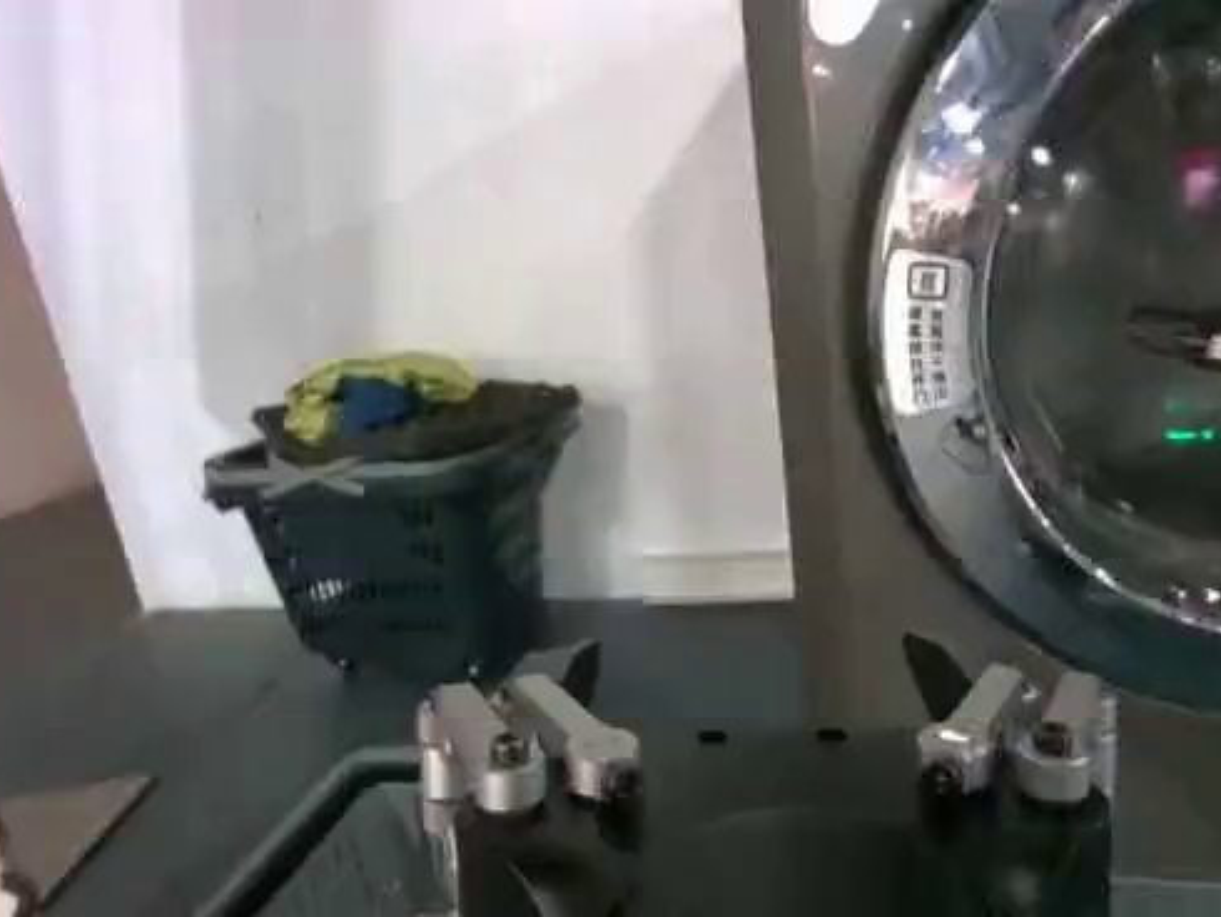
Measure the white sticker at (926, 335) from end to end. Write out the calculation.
True span ≈ 9.7 cm
Endpoints: (926, 255), (926, 409)
Span in pixels = 409 - 255 = 154 px
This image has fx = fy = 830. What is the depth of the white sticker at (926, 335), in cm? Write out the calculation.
Distance = focal length × true span / span in pixels = 830 × 9.7 / 154 = 52.3 cm
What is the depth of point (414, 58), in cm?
121.2
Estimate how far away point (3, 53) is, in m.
1.309
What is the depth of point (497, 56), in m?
1.196
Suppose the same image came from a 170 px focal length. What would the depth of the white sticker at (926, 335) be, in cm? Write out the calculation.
Distance = focal length × true span / span in pixels = 170 × 9.7 / 154 = 10.7 cm
